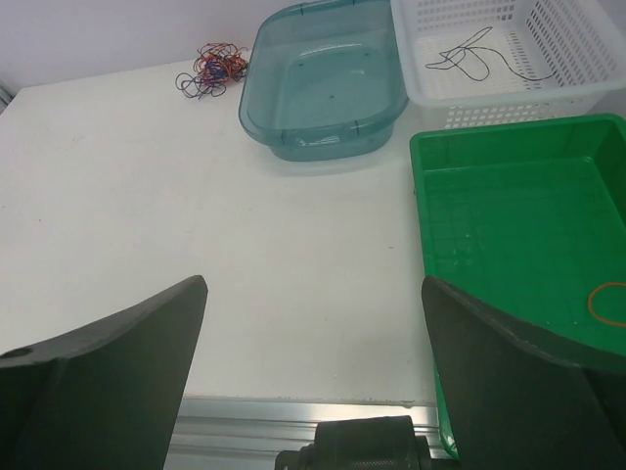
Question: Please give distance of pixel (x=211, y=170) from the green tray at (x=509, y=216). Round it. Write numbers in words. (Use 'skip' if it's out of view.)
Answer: forty-six centimetres

